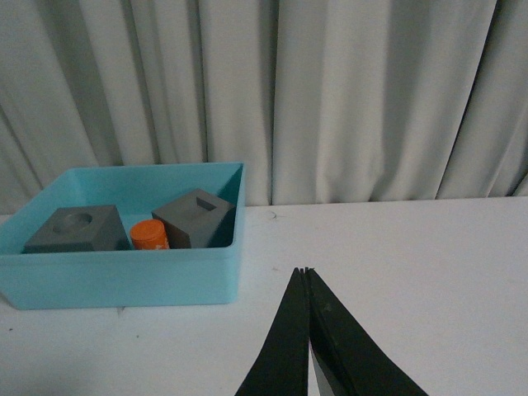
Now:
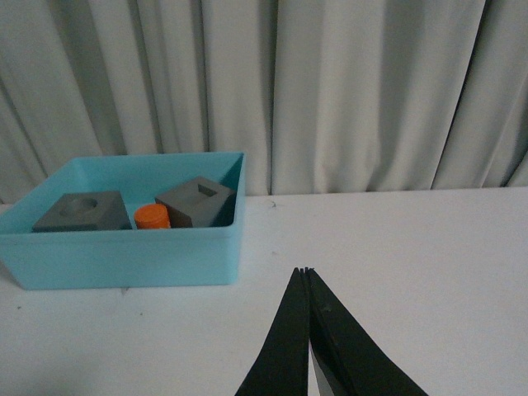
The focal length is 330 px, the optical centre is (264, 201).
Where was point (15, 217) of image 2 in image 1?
[6, 235]
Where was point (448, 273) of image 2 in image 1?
[455, 290]
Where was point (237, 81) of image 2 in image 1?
[236, 90]
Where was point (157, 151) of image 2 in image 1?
[155, 161]
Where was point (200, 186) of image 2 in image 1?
[198, 199]
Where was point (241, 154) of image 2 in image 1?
[240, 165]
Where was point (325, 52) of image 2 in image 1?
[327, 60]
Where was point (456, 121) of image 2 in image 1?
[462, 130]
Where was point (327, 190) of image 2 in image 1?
[329, 201]
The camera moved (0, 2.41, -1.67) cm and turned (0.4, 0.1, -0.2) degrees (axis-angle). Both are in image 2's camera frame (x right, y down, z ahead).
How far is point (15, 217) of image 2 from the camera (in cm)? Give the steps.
In image 1: (6, 235)
Lens distortion: small
With the camera's turn undone = (6, 235) rotated by (-0.4, -0.1, 0.2) degrees = (5, 236)
Disparity in y = 236 - 217 = 19 px
Pixels from centre = 236 - 201 = 35 px
Depth = (focal length * move down - pixels from centre * move ahead) / disparity = (330 * 2.41 - 35 * (-1.67)) / 19 = (795.3 - (-58.45)) / 19 = 853.75 / 19 = 44.9 cm
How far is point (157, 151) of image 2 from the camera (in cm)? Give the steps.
In image 1: (155, 161)
Lens distortion: small
With the camera's turn undone = (155, 161) rotated by (-0.4, -0.1, 0.2) degrees = (155, 163)
Disparity in y = 163 - 151 = 12 px
Pixels from centre = 163 - 201 = -38 px
Depth = (focal length * move down - pixels from centre * move ahead) / disparity = (330 * 2.41 - (-38) * (-1.67)) / 12 = (795.3 - 63.46) / 12 = 731.84 / 12 = 61.0 cm
